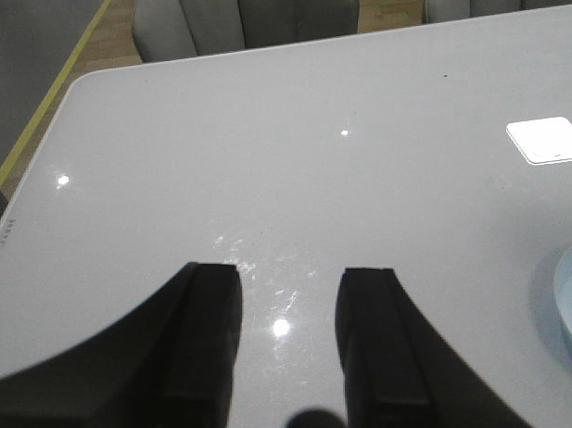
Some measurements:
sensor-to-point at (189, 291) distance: 10.5cm.
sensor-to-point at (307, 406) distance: 37.8cm.
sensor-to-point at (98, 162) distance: 64.1cm.
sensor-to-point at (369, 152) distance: 58.5cm.
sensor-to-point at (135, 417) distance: 7.0cm.
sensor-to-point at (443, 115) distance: 61.6cm.
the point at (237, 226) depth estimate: 52.4cm.
